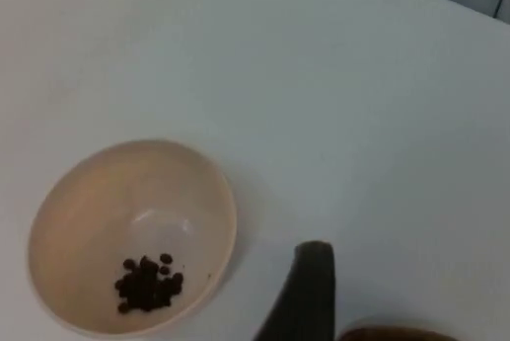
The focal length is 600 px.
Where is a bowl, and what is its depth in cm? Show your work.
Position in the image: (129, 234)
Opposite edges: (91, 156), (172, 319)
Apparent span = sqrt((172 - 91)**2 + (319 - 156)**2) = 182 px
Actual span ~ 13.5 cm
Depth = focal length * actual span / apparent span = 600 * 13.5 / 182 = 44.5 cm
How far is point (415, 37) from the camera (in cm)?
59.1
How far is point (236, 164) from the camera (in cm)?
52.0
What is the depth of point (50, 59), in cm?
59.1
